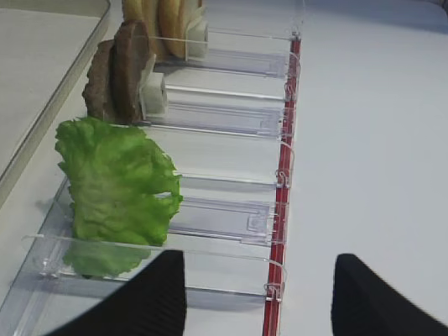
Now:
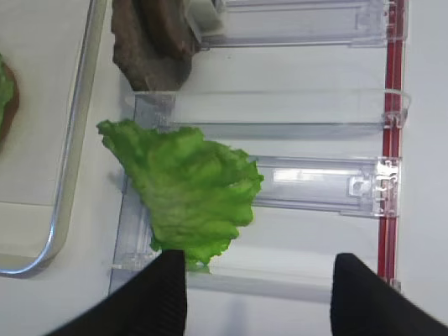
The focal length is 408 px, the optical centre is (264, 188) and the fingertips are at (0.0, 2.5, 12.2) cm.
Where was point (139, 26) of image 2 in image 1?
[108, 79]
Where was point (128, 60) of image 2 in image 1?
[94, 94]
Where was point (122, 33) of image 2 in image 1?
[96, 77]
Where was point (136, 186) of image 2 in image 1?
[76, 177]
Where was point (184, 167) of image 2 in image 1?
[123, 161]
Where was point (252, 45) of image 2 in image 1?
[184, 129]
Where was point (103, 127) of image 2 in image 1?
[64, 126]
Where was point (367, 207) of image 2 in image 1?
[261, 239]
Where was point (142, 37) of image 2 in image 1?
[108, 87]
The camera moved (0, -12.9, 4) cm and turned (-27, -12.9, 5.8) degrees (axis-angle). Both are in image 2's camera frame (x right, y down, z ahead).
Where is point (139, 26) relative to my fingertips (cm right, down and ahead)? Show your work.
Match in image 1: (108, 79)
Lens distortion: small
Corrected for the turn = (108, 79) rotated by (27, 12.9, -5.8) degrees = (158, -142)
Shift in y = -142 - 26 = -168 px
Pixels from centre = -142 - 188 = -330 px
Depth = (focal length * move down - pixels from centre * move ahead) / shift = (408 * (-12.9) - (-330) * 4) / (-168) = (-5263.2 - (-1320)) / (-168) = -3943.2 / (-168) = 23.5 cm
Right of the camera ~ -7.1 cm
Down from the camera ~ -9.2 cm
From the fingertips = (right, down, depth) - fingertips = (-7.1, -9.2, 23.5) - (0.0, 2.5, 12.2) = (-7.1, -11.7, 11.3) cm
Between the fingers? no
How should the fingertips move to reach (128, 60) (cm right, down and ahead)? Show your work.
Match in image 1: (94, 94)
Lens distortion: small
Corrected for the turn = (94, 94) rotated by (27, 12.9, -5.8) degrees = (147, -117)
Shift in y = -117 - 60 = -177 px
Pixels from centre = -117 - 188 = -305 px
Depth = (focal length * move down - pixels from centre * move ahead) / shift = (408 * (-12.9) - (-305) * 4) / (-177) = (-5263.2 - (-1220)) / (-177) = -4043.2 / (-177) = 22.8 cm
Right of the camera = (x - centre x) * depth / focal length = (128 - 264) * 22.8 / 408 = -7.6 cm
Down from the camera = (y - centre y) * depth / focal length = (60 - 188) * 22.8 / 408 = -7.2 cm
From the fingertips = (right, down, depth) - fingertips = (-7.6, -7.2, 22.8) - (0.0, 2.5, 12.2) = (-7.6, -9.7, 10.6) cm
Between the fingers? no
